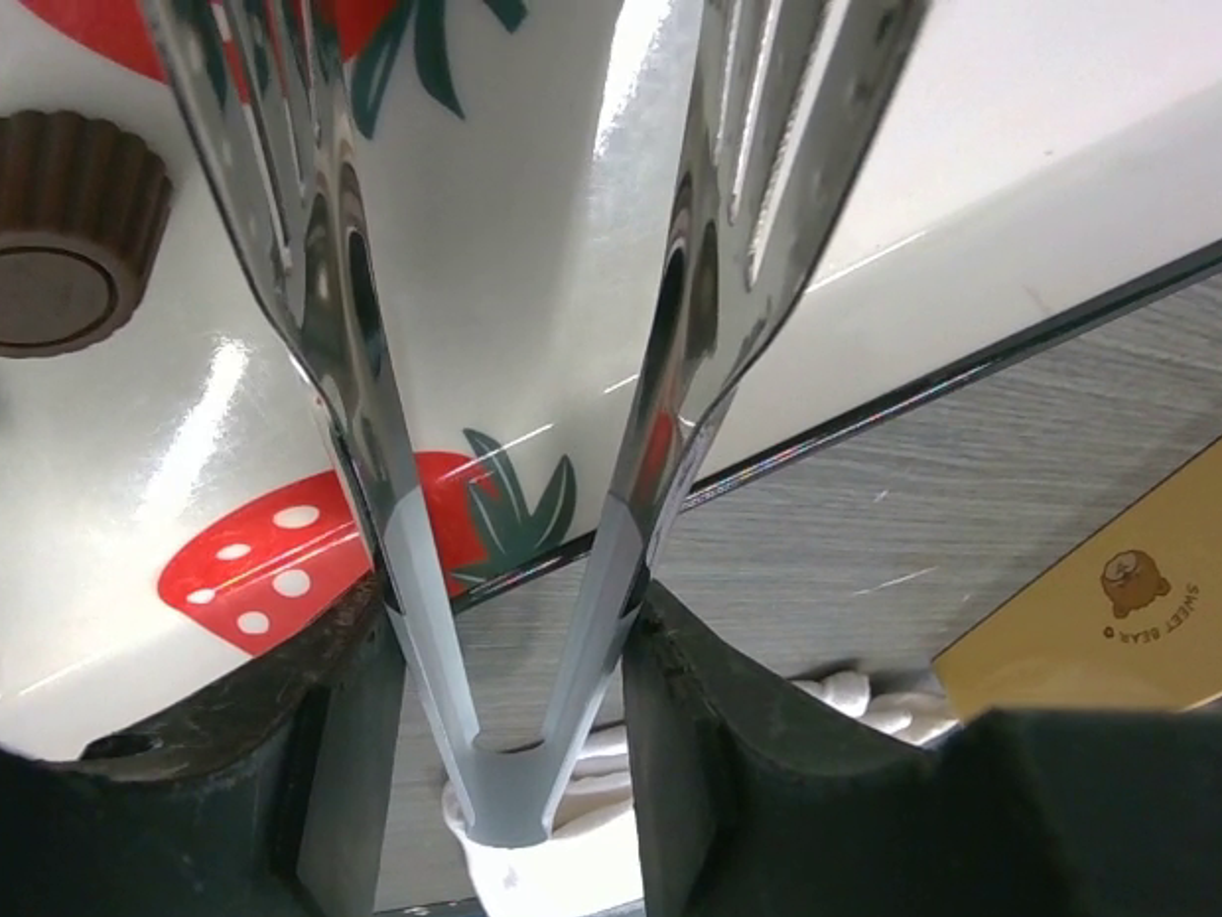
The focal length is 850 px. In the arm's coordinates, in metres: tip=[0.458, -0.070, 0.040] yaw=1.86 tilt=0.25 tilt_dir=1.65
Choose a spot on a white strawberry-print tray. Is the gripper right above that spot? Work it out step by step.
White strawberry-print tray: pixel (1110, 127)
Going straight down, the gripper lands at: (500, 552)
Error right in the picture ≈ 0.082 m
Error up in the picture ≈ 0.071 m
Picture right, in the arm's axes = (cos(yaw), sin(yaw)) = (cos(1.86), sin(1.86)) = (-0.285, 0.958)
Picture up, in the arm's axes = (-sin(yaw), cos(yaw)) = (-0.958, -0.285)
Move = error right · picture right + error up · picture up = 0.082 · (-0.285, 0.958) + 0.071 · (-0.958, -0.285) = (-0.091, 0.058) m
Goal = tip + move = (0.458, -0.070) + (-0.091, 0.058) = (0.367, -0.012) m
Distance to move = √((-0.091)² + 0.058²) = 0.108 m
Lined up (within 0.02 m)? 0.108 ≥ 0.02, so no
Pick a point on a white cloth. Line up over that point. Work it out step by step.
White cloth: pixel (554, 882)
Going straight down, the gripper lands at: (500, 552)
Error right in the picture ≈ 0.016 m
Error up in the picture ≈ -0.269 m
Picture right, in the arm's axes = (cos(yaw), sin(yaw)) = (cos(1.86), sin(1.86)) = (-0.285, 0.958)
Picture up, in the arm's axes = (-sin(yaw), cos(yaw)) = (-0.958, -0.285)
Move = error right · picture right + error up · picture up = 0.016 · (-0.285, 0.958) + (-0.269) · (-0.958, -0.285) = (0.253, 0.092) m
Goal = tip + move = (0.458, -0.070) + (0.253, 0.092) = (0.711, 0.022) m
Distance to move = √(0.253² + 0.092²) = 0.269 m
Lined up to begin with (within 0.02 m)? 0.269 ≥ 0.02, so no
